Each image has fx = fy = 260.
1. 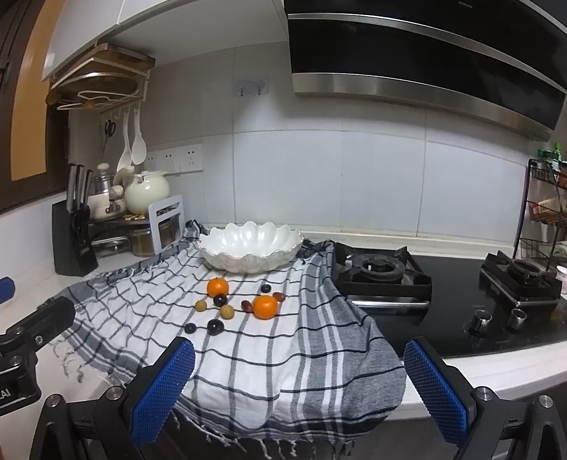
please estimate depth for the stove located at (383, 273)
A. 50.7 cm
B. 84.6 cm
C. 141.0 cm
A
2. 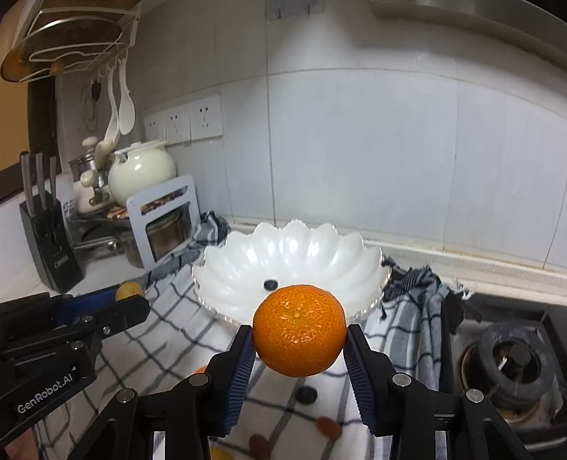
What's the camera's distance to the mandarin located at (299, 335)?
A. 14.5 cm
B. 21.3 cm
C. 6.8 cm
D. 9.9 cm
D
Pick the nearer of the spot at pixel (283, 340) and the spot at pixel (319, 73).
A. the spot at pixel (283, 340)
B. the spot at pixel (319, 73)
A
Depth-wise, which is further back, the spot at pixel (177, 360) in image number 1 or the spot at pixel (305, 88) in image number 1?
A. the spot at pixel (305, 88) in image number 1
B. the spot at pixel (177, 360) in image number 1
A
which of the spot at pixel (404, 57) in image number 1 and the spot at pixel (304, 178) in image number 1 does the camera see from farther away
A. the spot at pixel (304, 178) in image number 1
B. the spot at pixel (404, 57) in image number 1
A
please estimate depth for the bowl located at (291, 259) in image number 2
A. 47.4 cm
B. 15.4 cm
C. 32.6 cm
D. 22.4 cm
A
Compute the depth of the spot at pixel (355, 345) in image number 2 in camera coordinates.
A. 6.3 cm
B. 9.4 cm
B
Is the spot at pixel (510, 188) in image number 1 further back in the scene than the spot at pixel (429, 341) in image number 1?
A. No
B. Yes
B
